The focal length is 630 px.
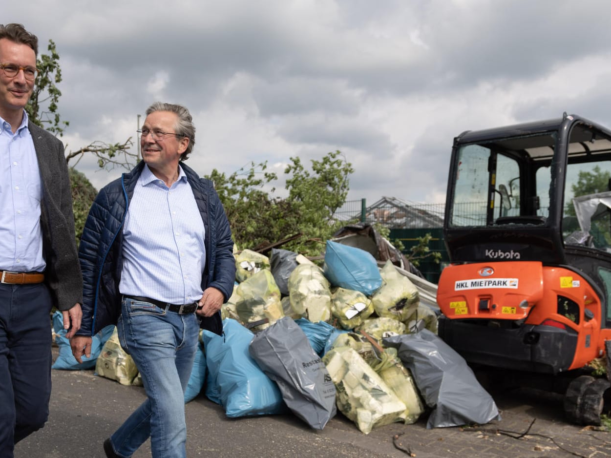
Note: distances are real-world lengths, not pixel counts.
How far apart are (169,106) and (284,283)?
12.2 ft

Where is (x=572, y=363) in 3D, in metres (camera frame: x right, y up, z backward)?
(1.96, -0.99, -4.70)

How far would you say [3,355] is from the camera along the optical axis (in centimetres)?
234

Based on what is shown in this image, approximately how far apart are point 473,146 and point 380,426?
249cm

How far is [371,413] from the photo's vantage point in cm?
445

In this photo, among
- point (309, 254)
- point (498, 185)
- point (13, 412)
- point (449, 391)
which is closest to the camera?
point (13, 412)

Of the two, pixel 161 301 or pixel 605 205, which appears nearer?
pixel 161 301

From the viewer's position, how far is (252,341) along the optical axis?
15.7ft

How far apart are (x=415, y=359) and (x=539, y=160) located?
90.9 inches

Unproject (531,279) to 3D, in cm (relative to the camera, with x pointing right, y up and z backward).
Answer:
(167, -37, -473)

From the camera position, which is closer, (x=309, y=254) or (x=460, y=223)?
(x=460, y=223)

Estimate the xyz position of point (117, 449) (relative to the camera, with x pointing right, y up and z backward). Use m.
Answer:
(-0.89, -1.05, -2.97)

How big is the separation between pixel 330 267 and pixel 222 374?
6.11ft

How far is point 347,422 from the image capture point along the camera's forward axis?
15.3 ft

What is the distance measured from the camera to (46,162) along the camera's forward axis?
100 inches

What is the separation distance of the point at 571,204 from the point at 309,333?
7.75 ft

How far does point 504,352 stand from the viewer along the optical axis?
4.87 metres

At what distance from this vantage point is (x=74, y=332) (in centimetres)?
267

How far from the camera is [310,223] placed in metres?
8.68

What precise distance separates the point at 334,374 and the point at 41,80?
17.3 feet

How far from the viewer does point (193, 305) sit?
2815mm

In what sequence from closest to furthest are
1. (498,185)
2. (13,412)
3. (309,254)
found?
(13,412)
(498,185)
(309,254)

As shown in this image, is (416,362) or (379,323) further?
(379,323)
